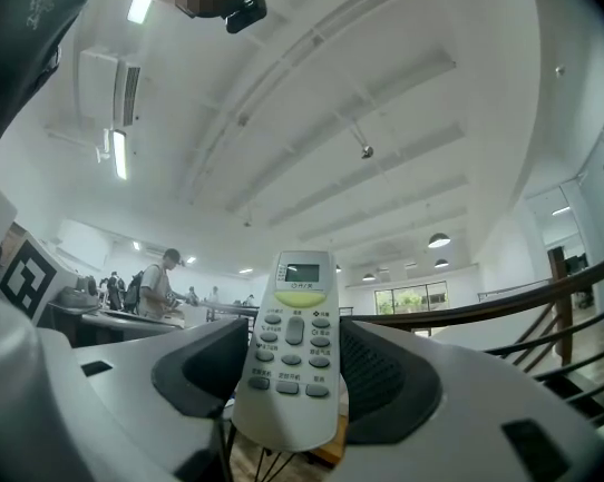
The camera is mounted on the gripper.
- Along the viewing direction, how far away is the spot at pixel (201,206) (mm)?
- Looks like 4205 mm.
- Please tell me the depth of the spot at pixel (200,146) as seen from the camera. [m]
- Its depth is about 2.428 m.
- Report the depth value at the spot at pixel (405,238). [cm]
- I'd estimate 574.8 cm.
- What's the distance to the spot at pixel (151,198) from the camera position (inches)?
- I'd estimate 140.1 in.
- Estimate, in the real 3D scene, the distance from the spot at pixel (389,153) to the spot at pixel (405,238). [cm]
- They're about 385.9 cm apart.
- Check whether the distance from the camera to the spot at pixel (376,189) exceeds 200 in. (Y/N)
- N
